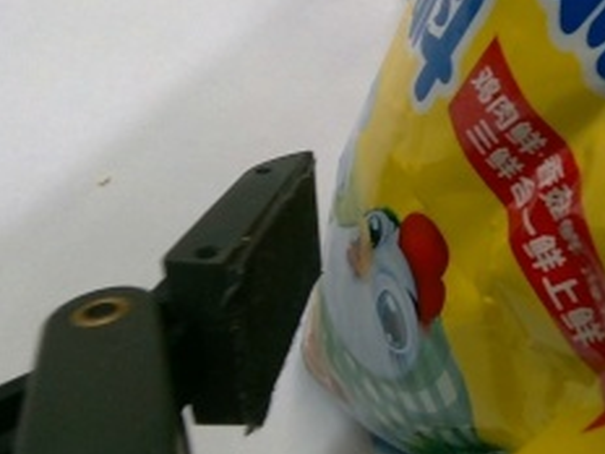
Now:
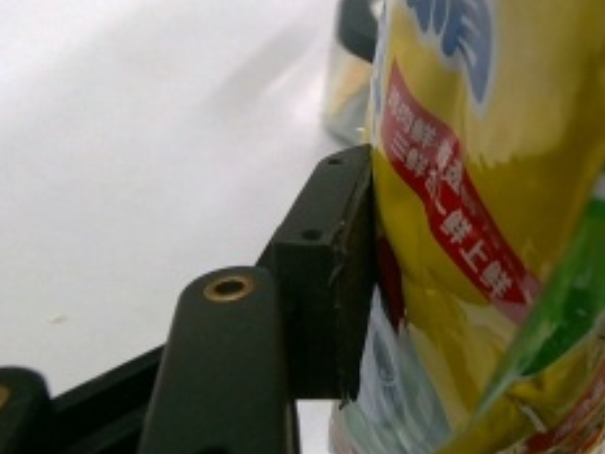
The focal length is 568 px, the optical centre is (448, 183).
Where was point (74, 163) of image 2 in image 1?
[116, 22]
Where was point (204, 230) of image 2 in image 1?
[272, 92]
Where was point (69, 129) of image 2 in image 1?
out of view
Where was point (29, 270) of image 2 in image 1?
[64, 128]
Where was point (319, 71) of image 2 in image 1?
out of view
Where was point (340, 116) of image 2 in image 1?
out of view
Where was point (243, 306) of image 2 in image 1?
on the gripper
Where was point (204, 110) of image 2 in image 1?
out of view
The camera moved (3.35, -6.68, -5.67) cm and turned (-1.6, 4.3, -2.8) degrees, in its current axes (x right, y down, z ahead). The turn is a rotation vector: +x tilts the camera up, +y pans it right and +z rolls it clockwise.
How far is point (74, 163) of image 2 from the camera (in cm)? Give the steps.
In image 1: (116, 22)
Lens distortion: small
Corrected for the turn = (116, 22) rotated by (1.6, -4.3, 2.8) degrees = (62, -22)
Parallax in y = -22 - 163 = -185 px
Pixels from centre = -22 - 183 = -205 px
Depth = (focal length · move down - pixels from centre · move ahead) / parallax = (568 · (-6.68) - (-205) · (-5.67)) / (-185) = (-3794.24 - 1162.35) / (-185) = -4956.59 / (-185) = 26.8 cm
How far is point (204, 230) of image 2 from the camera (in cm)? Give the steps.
In image 1: (272, 92)
Lens distortion: small
Corrected for the turn = (272, 92) rotated by (1.6, -4.3, 2.8) degrees = (228, 63)
Parallax in y = 63 - 230 = -167 px
Pixels from centre = 63 - 183 = -120 px
Depth = (focal length · move down - pixels from centre · move ahead) / parallax = (568 · (-6.68) - (-120) · (-5.67)) / (-167) = (-3794.24 - 680.4) / (-167) = -4474.64 / (-167) = 26.8 cm
